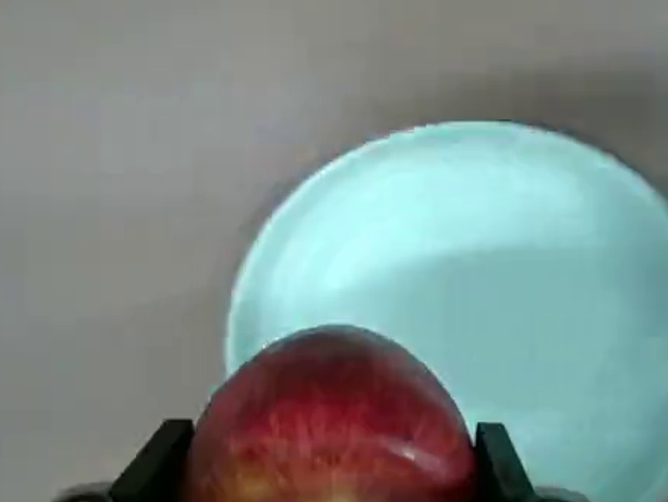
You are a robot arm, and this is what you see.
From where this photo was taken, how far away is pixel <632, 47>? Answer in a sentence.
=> It's about 22.5 centimetres away.
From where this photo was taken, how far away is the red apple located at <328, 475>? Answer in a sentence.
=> It's about 11.5 centimetres away.
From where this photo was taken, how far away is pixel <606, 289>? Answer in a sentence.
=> It's about 23.7 centimetres away.
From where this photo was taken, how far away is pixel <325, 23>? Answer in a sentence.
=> It's about 24.0 centimetres away.
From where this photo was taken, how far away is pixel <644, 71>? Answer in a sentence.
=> It's about 22.6 centimetres away.
